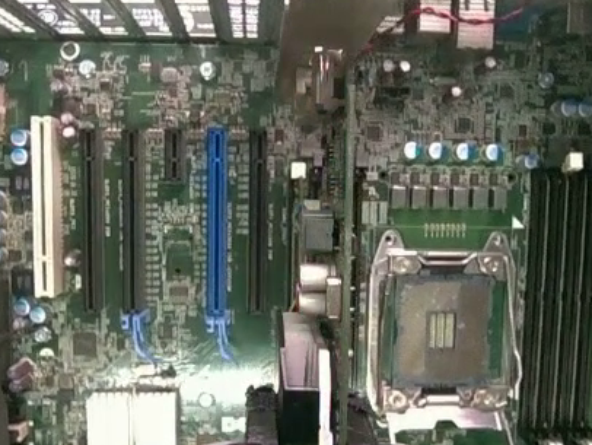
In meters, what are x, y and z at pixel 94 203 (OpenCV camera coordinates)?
(-0.097, -0.009, 0.274)

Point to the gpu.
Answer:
[302, 358]

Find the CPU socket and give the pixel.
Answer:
(441,334)

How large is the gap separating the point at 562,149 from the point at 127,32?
22.0 cm

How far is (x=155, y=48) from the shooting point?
0.919 ft

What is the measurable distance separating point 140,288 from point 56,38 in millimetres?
128

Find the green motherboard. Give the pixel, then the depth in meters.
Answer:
(180, 314), 0.288 meters

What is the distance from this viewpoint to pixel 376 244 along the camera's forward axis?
0.293 meters

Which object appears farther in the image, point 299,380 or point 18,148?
point 18,148

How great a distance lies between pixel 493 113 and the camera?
0.294m

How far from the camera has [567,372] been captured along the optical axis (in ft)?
0.991

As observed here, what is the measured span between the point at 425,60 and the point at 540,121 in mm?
67

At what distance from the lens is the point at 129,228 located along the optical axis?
11.05 inches

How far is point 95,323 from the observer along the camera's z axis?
0.285 meters

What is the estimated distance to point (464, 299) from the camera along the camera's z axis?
29.7cm

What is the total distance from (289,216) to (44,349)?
0.461 ft

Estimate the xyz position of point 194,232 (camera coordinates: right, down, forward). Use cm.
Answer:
(-5.1, 0.5, 28.6)

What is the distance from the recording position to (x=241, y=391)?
292 mm

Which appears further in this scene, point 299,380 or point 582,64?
point 582,64

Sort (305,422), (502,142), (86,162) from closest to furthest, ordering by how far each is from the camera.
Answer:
(305,422) < (86,162) < (502,142)
